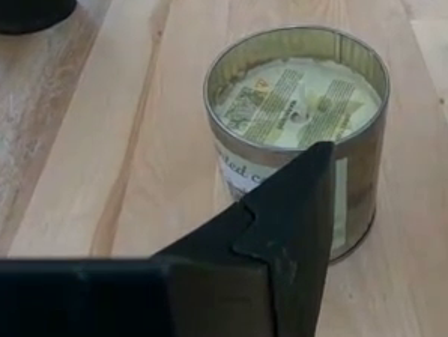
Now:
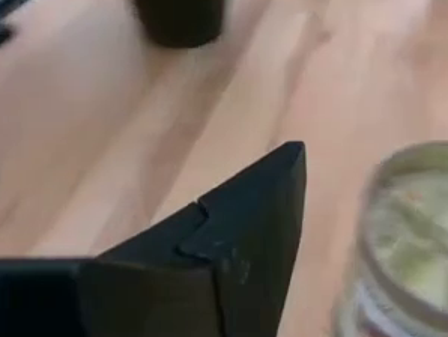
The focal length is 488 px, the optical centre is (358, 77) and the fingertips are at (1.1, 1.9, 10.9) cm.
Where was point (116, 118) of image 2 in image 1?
out of view
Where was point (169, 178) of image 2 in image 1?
[44, 147]
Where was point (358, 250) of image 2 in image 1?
[215, 139]
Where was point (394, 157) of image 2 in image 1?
[233, 52]
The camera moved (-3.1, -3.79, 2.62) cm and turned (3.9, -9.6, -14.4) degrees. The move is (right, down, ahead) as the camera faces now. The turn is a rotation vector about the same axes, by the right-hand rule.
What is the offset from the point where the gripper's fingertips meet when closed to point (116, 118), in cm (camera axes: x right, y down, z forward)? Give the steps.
Same point in image 1: out of view, so can't triangulate
Estimated depth ≈ 30.7 cm
Right of the camera = (x − centre x) × depth / focal length = (116 − 358) × 30.7 / 488 = -15.2 cm
Down from the camera = (y − centre y) × depth / focal length = (118 − 77) × 30.7 / 488 = 2.6 cm
From the fingertips = (right, down, depth) − fingertips = (-15.2, 2.6, 30.7) − (1.1, 1.9, 10.9) = (-16.3, 0.7, 19.8) cm
Would closing now pinch that exact spot? no
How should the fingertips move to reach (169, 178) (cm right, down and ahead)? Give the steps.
Same point in image 1: (44, 147)
Lens distortion: small
With the camera's turn undone = (44, 147) rotated by (-3.9, 9.6, 14.4) degrees = (136, 109)
Shift in y = 109 − 178 = -69 px
Pixels from centre = 109 − 77 = 32 px
Depth = (focal length × move down − pixels from centre × move ahead) / shift = (488 × (-3.79) − 32 × 2.62) / (-69) = (-1849.52 − 83.84) / (-69) = -1933.36 / (-69) = 28.0 cm
Right of the camera = (x − centre x) × depth / focal length = (169 − 358) × 28.0 / 488 = -10.8 cm
Down from the camera = (y − centre y) × depth / focal length = (178 − 77) × 28.0 / 488 = 5.8 cm
From the fingertips = (right, down, depth) − fingertips = (-10.8, 5.8, 28.0) − (1.1, 1.9, 10.9) = (-11.9, 3.9, 17.1) cm
Would closing now pinch that exact spot? no
